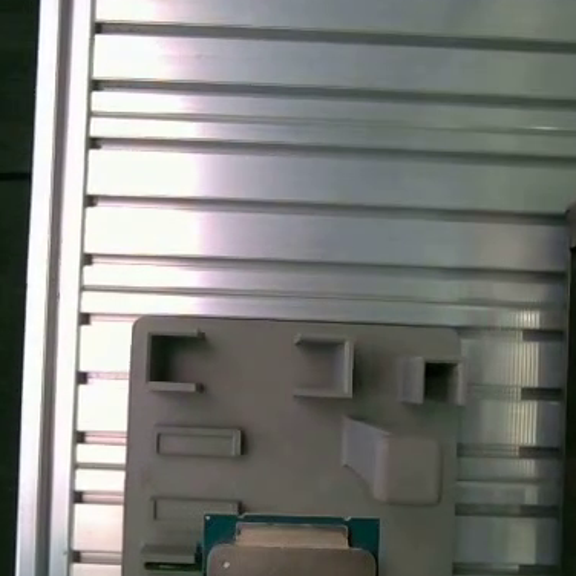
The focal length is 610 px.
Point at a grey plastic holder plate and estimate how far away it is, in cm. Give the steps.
Location: (259, 417)
Opposite edges: (127, 471), (453, 485)
Size in the image = √((453 − 127)² + (485 − 471)²) = 326 px
Actual size ≈ 21.5 cm
Depth = focal length × actual size / size in the image = 610 × 21.5 / 326 = 40.2 cm
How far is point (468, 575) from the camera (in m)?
0.41
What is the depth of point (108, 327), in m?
0.41
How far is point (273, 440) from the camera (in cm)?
40.1
